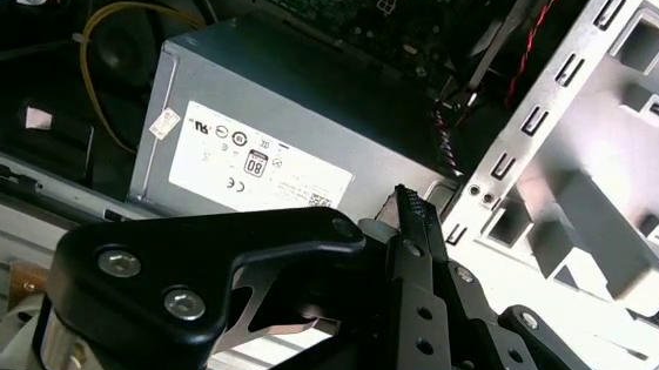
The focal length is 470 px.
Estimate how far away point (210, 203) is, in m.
0.225
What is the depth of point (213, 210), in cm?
22.8
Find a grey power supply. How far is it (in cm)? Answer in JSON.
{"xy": [264, 120], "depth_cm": 20.3}
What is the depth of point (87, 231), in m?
0.080
